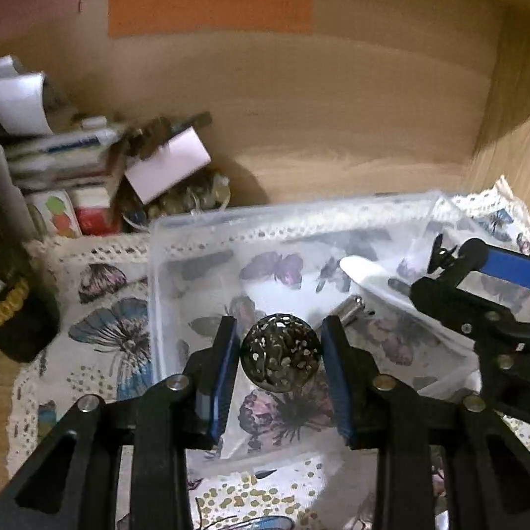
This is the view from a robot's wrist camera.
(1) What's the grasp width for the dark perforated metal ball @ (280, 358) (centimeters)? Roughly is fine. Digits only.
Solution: 3
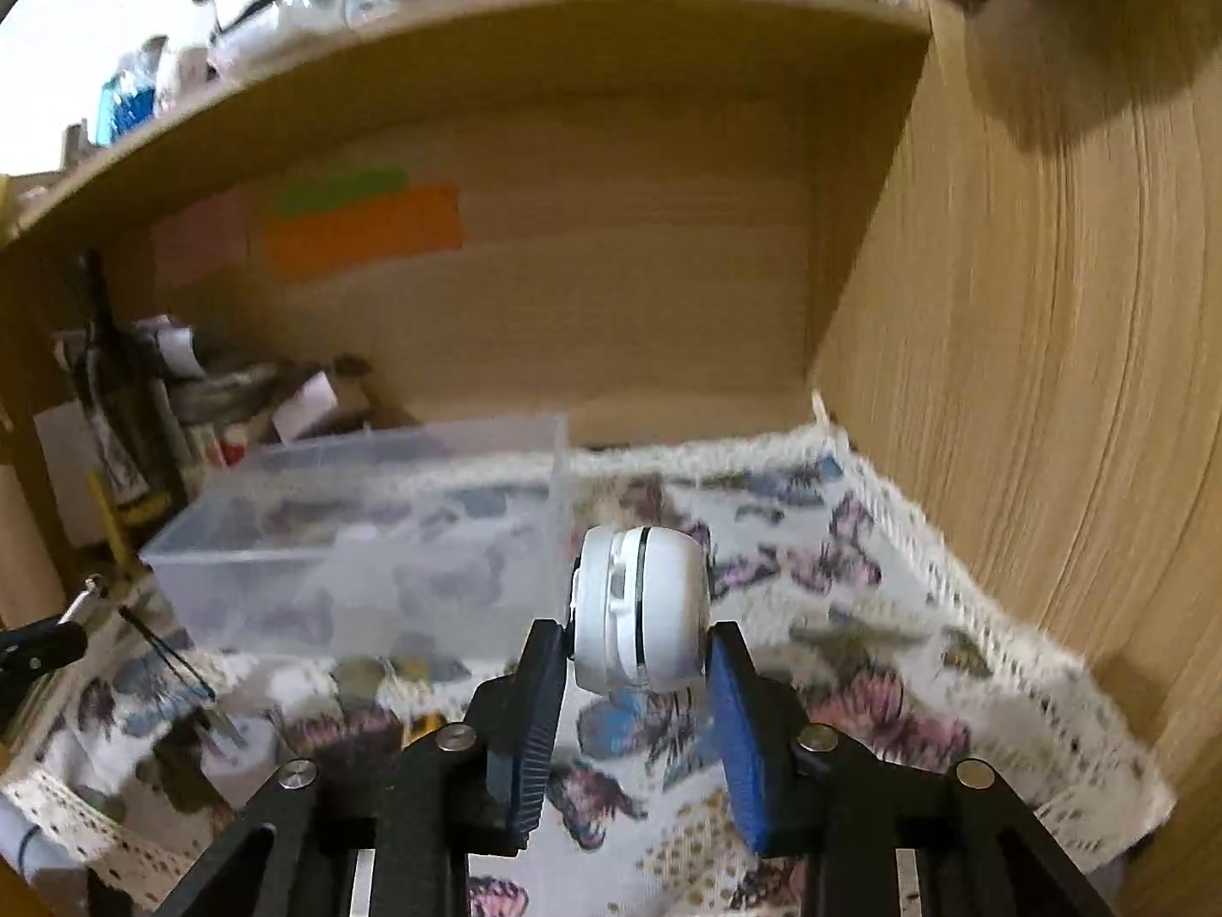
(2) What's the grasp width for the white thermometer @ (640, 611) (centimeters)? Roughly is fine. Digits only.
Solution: 3
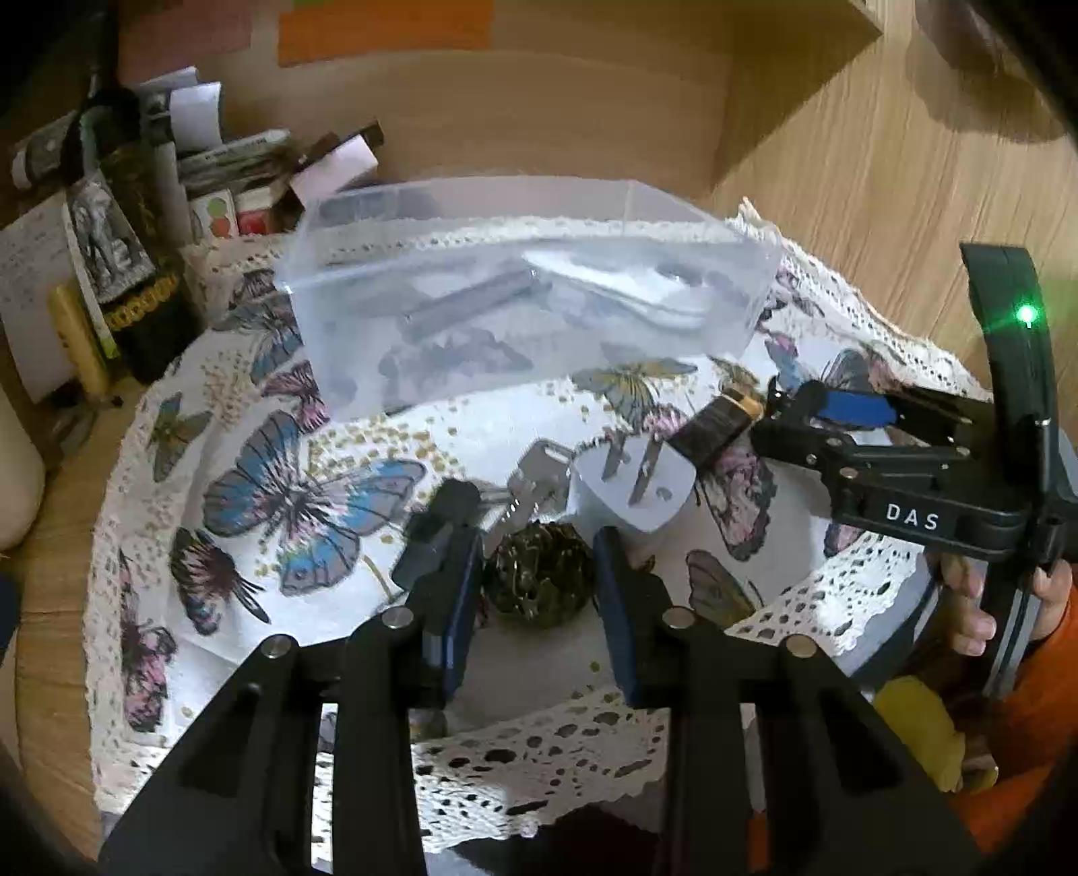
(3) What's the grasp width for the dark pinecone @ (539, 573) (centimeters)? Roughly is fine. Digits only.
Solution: 3
